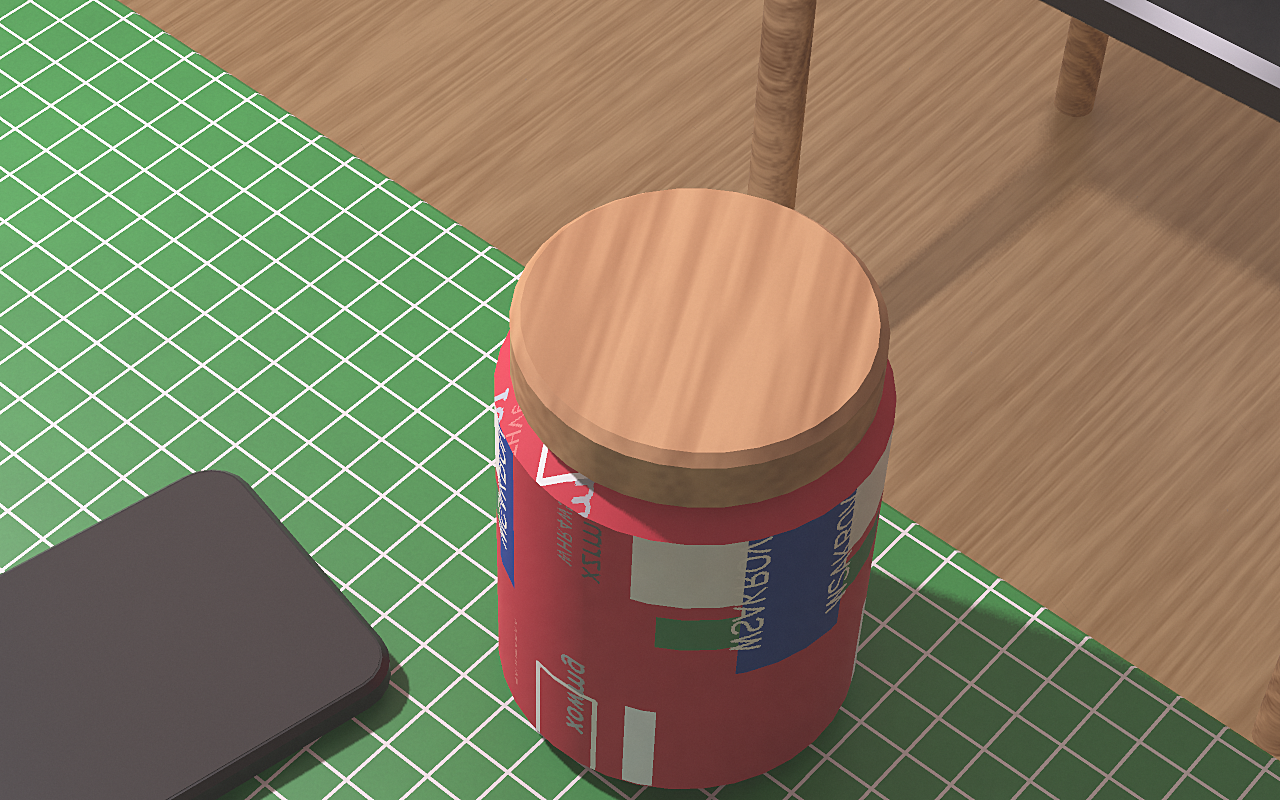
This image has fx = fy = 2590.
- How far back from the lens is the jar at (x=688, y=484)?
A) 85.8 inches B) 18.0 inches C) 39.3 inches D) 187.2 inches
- B
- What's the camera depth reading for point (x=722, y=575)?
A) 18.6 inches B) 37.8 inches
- A
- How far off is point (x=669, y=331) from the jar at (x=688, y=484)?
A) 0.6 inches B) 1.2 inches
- B
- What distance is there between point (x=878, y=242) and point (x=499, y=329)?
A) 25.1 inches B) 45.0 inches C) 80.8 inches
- B
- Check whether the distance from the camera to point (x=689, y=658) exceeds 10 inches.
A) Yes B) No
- A
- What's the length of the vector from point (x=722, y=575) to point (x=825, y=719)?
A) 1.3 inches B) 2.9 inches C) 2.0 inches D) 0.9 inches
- B
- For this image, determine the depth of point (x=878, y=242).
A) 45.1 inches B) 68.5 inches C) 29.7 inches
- B
